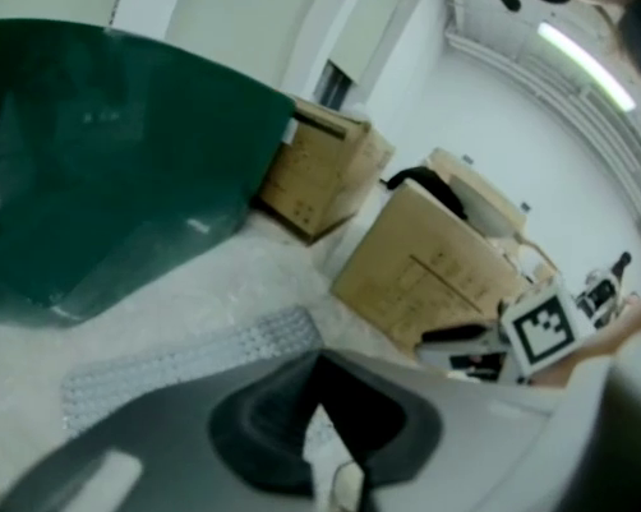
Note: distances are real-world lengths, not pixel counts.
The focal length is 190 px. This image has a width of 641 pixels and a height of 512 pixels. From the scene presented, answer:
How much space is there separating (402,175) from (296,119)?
429 mm

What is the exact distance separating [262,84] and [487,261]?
638 millimetres

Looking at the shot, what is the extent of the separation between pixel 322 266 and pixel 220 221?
0.425m

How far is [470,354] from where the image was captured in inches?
7.05

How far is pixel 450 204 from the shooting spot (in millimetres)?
475

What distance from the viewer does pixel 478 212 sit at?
441 millimetres

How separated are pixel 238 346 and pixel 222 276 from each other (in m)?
0.230

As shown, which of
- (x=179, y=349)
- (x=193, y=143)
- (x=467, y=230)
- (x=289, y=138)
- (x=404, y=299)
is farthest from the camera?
(x=289, y=138)

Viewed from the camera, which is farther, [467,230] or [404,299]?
[404,299]

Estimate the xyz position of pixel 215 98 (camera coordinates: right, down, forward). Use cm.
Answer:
(-17.7, -26.7, 24.9)

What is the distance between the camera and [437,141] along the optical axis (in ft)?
7.421

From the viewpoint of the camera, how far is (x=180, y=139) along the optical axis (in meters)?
0.254

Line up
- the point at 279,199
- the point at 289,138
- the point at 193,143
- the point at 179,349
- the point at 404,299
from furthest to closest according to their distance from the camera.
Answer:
the point at 279,199, the point at 289,138, the point at 404,299, the point at 179,349, the point at 193,143

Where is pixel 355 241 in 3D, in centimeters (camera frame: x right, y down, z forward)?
(19.6, -7.9, 106.8)

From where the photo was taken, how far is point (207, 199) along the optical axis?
42.7 centimetres

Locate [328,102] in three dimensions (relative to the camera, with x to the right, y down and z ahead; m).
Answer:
(0.085, -1.463, 1.559)

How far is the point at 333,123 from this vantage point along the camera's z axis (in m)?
0.563

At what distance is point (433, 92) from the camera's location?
6.596 feet

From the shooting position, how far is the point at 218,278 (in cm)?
54.2

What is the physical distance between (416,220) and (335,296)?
0.386 meters

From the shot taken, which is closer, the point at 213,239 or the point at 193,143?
the point at 193,143

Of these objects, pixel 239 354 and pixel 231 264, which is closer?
pixel 239 354

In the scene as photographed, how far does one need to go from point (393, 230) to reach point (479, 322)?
1.023ft
